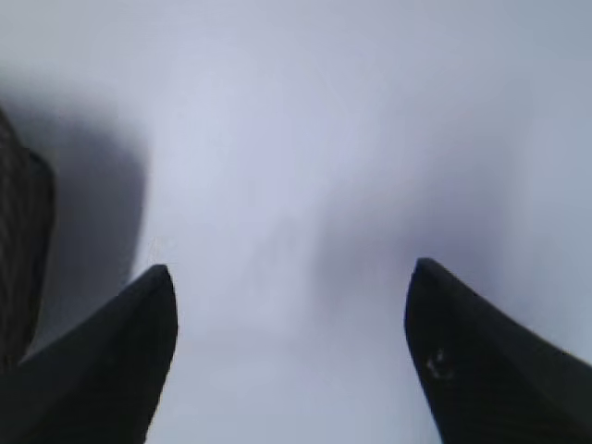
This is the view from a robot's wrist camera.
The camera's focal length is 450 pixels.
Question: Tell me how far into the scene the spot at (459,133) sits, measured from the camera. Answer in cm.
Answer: roughly 28 centimetres

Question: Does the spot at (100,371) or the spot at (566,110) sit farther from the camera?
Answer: the spot at (566,110)

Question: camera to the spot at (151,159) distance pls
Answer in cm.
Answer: roughly 30 centimetres

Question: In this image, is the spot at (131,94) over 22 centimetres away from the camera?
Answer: yes

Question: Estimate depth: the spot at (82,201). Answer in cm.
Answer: roughly 31 centimetres

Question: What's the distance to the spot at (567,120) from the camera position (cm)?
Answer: roughly 28 centimetres

